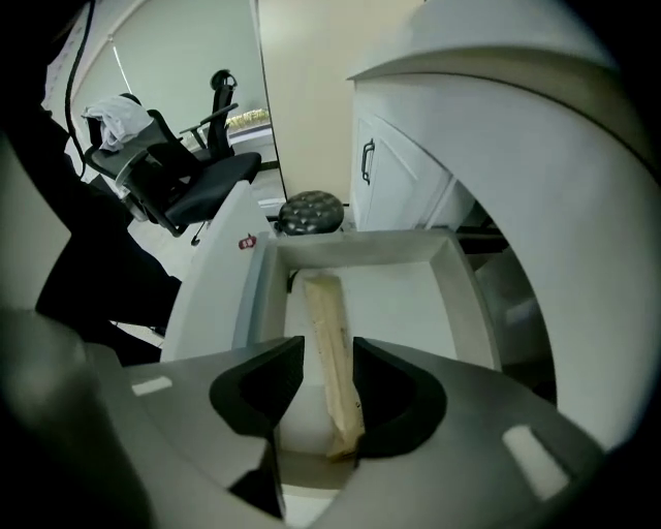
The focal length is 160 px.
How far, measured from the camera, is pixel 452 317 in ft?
0.49

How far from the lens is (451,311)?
0.497ft

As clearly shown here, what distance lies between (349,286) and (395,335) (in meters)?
0.08

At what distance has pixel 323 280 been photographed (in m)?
0.21

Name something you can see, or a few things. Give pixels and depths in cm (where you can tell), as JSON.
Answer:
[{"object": "open white drawer", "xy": [454, 274], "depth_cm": 15.1}, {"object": "long beige packet", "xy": [328, 332]}]

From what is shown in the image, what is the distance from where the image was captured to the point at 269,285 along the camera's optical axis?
161 millimetres

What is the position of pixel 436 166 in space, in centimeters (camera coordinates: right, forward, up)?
(12.4, 13.9, 10.7)

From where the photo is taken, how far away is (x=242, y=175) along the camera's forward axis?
0.61 metres

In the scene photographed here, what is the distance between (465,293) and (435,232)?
8.0 centimetres

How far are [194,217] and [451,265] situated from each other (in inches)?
31.76

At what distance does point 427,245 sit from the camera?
0.18m

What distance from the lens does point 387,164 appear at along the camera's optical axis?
0.909ft

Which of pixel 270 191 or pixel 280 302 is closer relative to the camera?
pixel 280 302

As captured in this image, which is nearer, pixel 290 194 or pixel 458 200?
pixel 458 200

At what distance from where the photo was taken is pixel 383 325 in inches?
6.71

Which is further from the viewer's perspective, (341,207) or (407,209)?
(341,207)

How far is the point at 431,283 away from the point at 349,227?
2.684 ft

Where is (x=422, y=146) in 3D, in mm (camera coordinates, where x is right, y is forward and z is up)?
(119, 150, 144)
